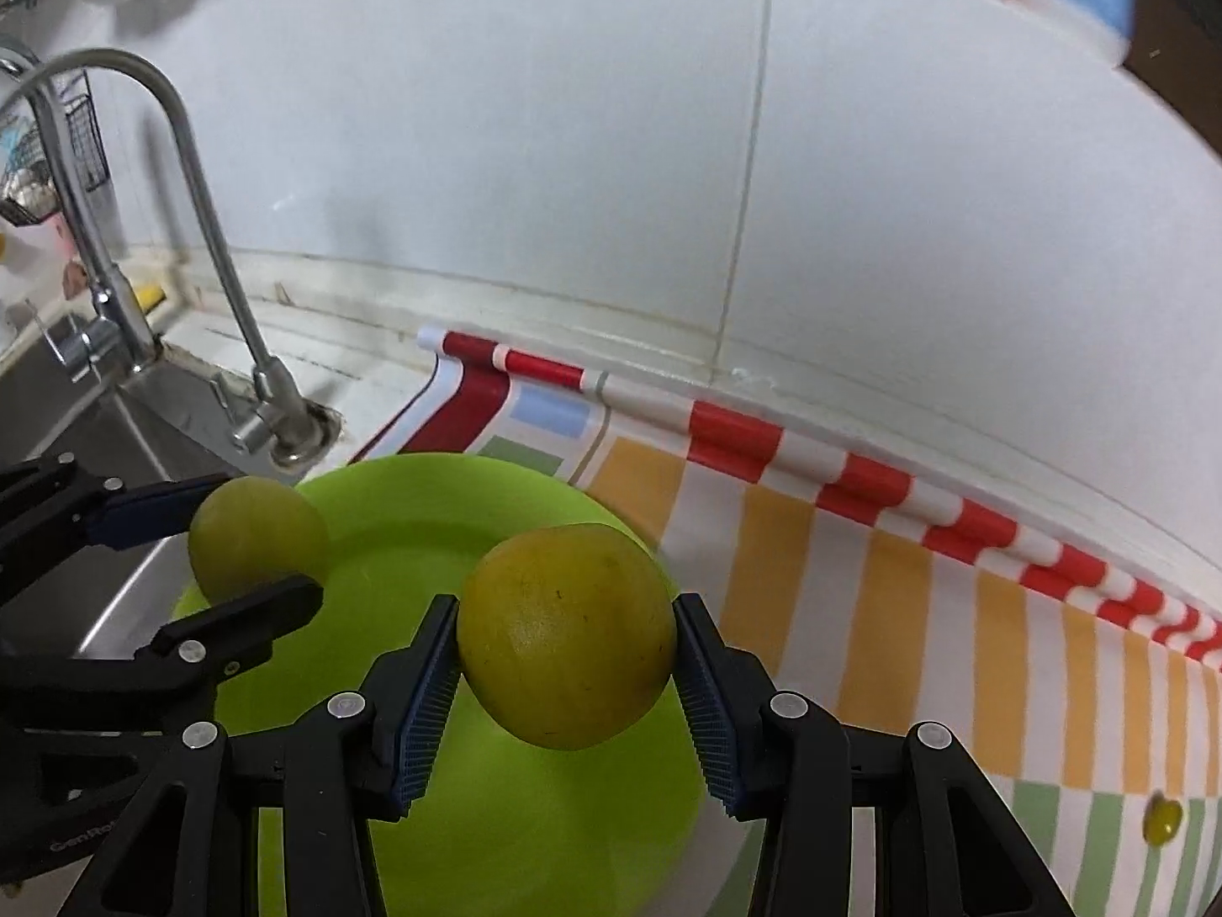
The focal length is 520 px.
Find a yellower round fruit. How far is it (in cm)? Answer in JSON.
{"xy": [565, 625], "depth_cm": 9.0}
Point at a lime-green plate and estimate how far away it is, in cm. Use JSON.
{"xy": [527, 853], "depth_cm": 13.4}
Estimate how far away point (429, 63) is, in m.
0.183
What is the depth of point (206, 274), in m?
0.372
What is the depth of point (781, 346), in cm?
21.6
